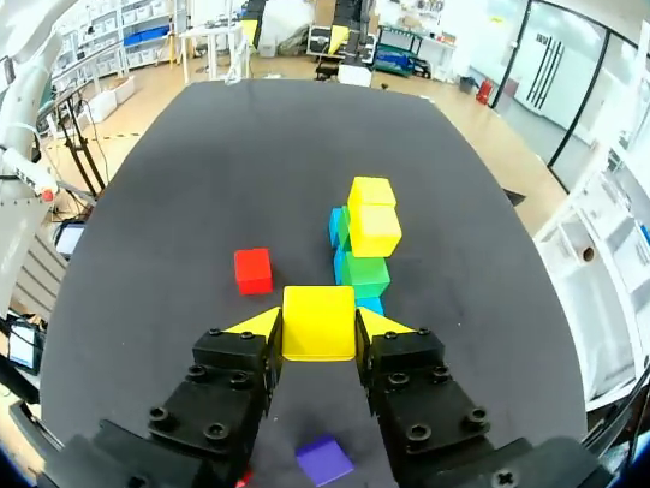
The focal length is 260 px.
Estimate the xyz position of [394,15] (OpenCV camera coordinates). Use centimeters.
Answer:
(115.4, -372.4, 277.8)

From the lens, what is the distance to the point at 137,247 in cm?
23.0

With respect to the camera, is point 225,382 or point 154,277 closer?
point 225,382

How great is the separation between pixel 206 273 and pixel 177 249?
0.048m

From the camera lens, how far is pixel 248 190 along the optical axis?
0.993 feet

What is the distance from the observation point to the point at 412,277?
0.847 feet

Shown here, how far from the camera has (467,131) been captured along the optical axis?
235.2 cm

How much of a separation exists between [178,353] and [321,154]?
12.62 inches

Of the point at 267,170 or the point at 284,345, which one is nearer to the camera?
the point at 284,345

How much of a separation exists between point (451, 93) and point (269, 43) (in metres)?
3.053

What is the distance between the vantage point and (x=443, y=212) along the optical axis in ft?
1.068

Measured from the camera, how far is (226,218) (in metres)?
0.273

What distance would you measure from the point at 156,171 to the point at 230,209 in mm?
152

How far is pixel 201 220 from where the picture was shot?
0.266 metres

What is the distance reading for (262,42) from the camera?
299.1 centimetres

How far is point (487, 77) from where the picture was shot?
3211 millimetres

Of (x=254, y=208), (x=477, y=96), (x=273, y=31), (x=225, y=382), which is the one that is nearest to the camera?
(x=225, y=382)

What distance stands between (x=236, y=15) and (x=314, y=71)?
1.350 meters

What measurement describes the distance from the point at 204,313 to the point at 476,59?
5588 mm

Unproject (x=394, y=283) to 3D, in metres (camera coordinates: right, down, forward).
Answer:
(0.071, 0.041, 0.252)

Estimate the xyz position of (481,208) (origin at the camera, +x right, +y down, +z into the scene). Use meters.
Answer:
(0.246, -0.051, 0.344)

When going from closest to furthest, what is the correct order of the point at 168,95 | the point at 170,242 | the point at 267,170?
the point at 170,242, the point at 267,170, the point at 168,95

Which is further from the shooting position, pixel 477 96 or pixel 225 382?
pixel 477 96
